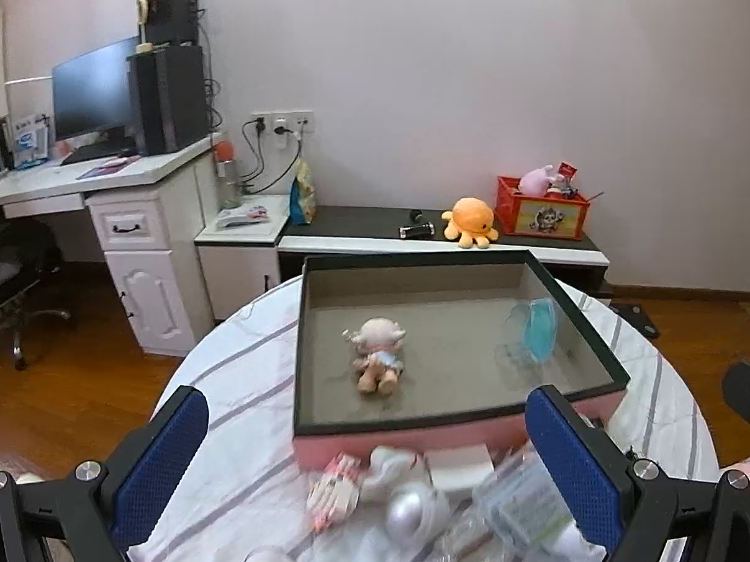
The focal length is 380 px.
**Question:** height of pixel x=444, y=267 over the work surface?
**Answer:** 3.2 cm.

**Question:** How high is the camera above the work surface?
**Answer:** 26.9 cm.

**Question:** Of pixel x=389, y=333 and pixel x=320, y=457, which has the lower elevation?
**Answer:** Pixel x=320, y=457.

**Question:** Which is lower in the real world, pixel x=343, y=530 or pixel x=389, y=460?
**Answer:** Pixel x=343, y=530.

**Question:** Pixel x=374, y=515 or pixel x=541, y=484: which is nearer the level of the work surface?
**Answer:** Pixel x=374, y=515.

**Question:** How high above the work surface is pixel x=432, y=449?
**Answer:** 1.6 cm.

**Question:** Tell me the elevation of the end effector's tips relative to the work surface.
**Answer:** 16.9 cm.

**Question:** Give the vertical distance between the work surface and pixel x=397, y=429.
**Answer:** 4.3 cm.

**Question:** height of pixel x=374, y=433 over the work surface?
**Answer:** 4.1 cm.

